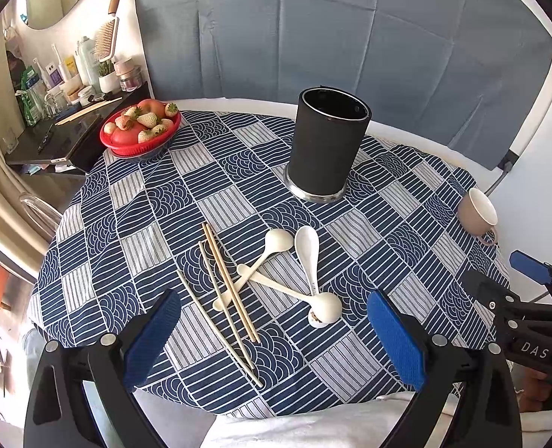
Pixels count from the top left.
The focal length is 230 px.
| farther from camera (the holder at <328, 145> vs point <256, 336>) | the holder at <328, 145> |
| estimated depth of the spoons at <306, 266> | 12.4 inches |
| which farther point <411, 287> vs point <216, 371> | point <411, 287> |
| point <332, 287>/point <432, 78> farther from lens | point <432, 78> |
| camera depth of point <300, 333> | 10.7 inches |
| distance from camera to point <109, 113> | 16.8 inches |
